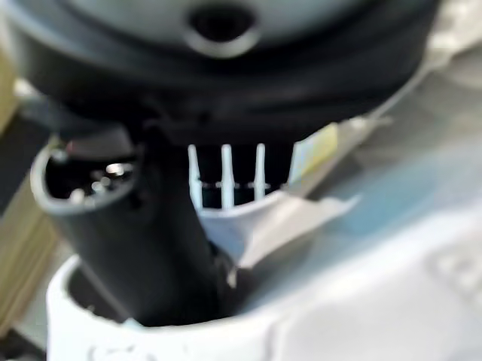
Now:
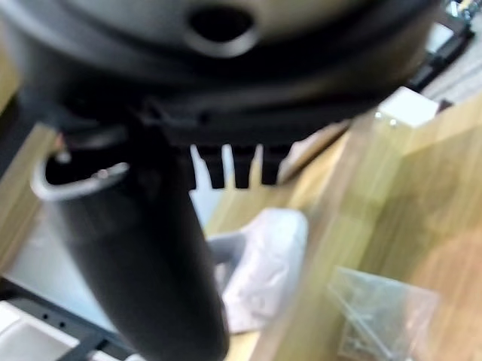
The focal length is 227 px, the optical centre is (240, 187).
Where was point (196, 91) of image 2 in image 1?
on the gripper
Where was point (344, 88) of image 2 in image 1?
on the gripper
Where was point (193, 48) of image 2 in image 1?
on the gripper
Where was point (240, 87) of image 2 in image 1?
on the gripper
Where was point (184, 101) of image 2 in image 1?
on the gripper
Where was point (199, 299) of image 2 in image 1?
on the gripper
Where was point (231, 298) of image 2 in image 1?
out of view
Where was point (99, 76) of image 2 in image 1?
on the gripper
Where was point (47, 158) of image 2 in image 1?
on the gripper
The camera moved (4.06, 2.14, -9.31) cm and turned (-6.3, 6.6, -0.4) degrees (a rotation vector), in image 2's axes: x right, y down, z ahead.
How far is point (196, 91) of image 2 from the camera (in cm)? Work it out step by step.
In image 1: it moves with the camera, so can't triangulate
Estimated depth ≈ 4.8 cm
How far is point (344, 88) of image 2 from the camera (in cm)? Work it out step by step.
In image 1: it moves with the camera, so can't triangulate
Estimated depth ≈ 5.0 cm
